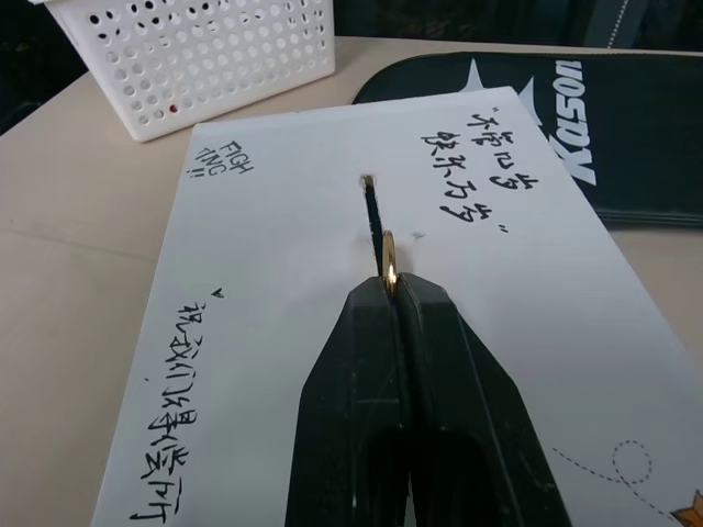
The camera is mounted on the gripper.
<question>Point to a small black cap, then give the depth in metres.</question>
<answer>This image doesn't seem to have a small black cap in it.</answer>
